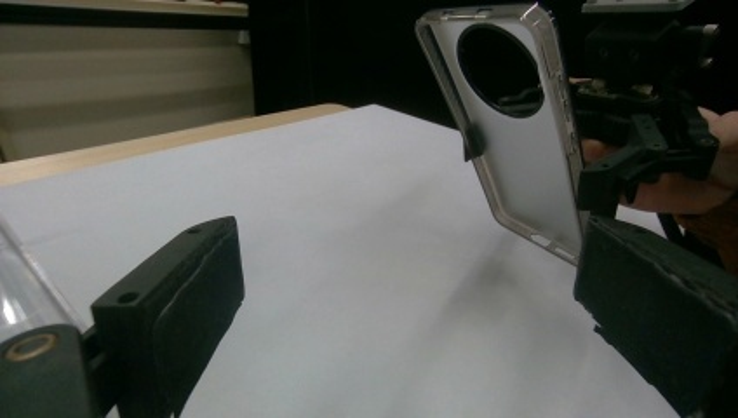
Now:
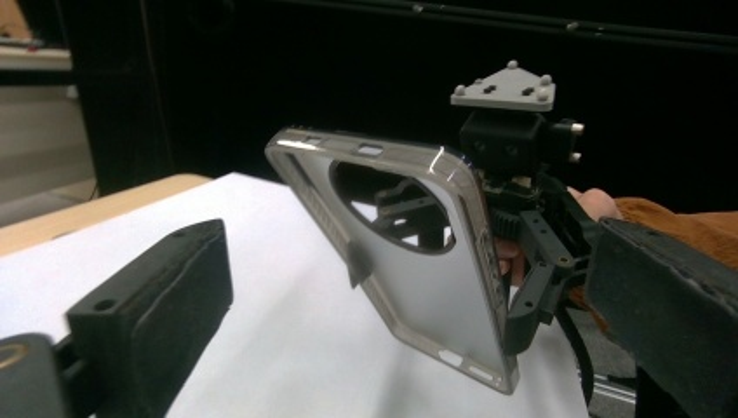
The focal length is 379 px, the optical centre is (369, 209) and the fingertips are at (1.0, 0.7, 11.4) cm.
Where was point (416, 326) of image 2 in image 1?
[516, 214]
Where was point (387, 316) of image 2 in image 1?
[492, 201]
